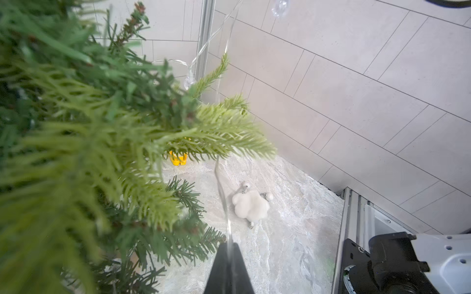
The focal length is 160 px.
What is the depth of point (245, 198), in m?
0.399
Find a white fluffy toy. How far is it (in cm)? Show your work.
Location: (252, 206)
Opposite edges: (232, 198), (266, 213)
Apparent span = √((266 − 232)² + (213 − 198)²) = 37 px
Physical span ≈ 8.9 cm
Distance from the camera = focal length × physical span ÷ apparent span = 160 × 8.9 ÷ 37 = 38.5 cm
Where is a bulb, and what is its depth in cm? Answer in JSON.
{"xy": [280, 9], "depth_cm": 49.1}
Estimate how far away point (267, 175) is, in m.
0.524
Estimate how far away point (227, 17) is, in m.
0.590
